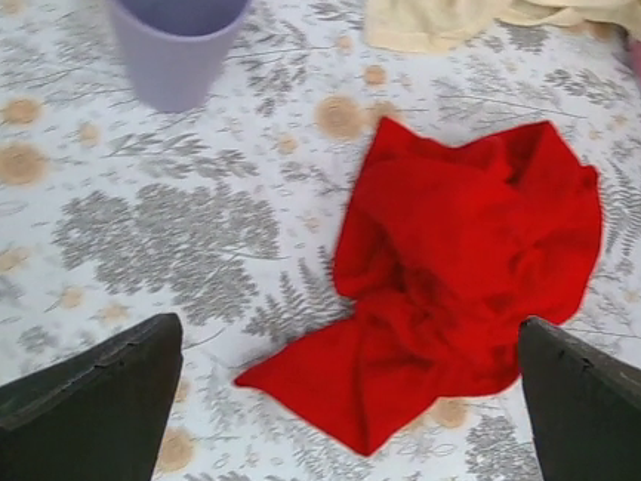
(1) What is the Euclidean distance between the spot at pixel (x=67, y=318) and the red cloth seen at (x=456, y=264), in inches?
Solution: around 10.4 inches
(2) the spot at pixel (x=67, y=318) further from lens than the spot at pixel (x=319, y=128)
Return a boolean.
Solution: false
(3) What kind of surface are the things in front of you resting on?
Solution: A white surface with a leafy, floral print
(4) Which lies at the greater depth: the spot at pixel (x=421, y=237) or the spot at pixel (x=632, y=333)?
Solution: the spot at pixel (x=632, y=333)
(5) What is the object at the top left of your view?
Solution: It is a purple container that looks like a cup.
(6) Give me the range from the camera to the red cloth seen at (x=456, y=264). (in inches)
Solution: around 15.2 inches
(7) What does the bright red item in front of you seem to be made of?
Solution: Soft, thin fabric
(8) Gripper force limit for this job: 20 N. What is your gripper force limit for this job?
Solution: My gripper force limit for this job is 20 N.
